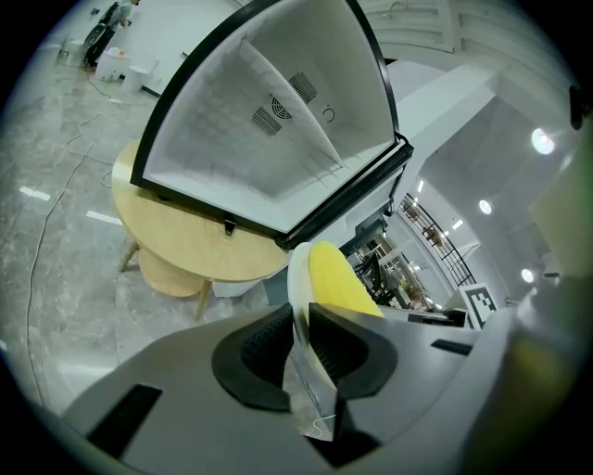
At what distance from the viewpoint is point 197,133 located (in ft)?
0.903

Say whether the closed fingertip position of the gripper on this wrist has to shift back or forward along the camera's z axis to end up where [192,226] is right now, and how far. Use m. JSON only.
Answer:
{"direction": "forward", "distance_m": 0.133}

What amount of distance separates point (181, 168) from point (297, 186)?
1.083ft

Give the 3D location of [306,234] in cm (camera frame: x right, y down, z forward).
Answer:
(2.8, -0.8, 42.8)

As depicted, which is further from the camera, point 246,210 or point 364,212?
point 364,212

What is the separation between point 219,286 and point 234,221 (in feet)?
2.380

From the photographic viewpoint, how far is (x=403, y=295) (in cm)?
155.8

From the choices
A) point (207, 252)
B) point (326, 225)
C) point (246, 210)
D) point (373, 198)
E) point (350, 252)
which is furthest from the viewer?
point (350, 252)

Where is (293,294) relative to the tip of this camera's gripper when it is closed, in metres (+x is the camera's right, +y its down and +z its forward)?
(-0.011, -0.005, 0.002)

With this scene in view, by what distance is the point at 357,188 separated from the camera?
0.357 meters

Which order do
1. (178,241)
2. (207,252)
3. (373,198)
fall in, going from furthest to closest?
(373,198) > (207,252) > (178,241)

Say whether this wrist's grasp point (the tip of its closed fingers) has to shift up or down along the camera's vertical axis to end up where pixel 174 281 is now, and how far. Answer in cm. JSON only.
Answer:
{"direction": "down", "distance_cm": 13.7}

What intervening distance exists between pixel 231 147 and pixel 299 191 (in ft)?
0.824

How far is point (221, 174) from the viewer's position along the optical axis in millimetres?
333

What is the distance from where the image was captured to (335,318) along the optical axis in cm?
7.4

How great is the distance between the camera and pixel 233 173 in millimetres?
389

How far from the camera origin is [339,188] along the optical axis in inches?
14.67

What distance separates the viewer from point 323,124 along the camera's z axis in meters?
0.394

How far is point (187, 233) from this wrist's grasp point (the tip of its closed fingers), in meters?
0.254

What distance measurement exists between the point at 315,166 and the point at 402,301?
1914 millimetres

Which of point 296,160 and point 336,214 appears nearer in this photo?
point 336,214

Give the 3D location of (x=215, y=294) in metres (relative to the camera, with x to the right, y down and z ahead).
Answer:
(-0.558, 0.394, 0.838)

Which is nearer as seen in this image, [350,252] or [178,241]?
[178,241]

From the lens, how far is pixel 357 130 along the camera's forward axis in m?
0.356

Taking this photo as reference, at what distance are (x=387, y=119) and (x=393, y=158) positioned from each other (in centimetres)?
10.3

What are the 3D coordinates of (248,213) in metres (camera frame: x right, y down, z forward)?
(-0.120, -0.057, 0.333)

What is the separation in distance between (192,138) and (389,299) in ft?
7.795
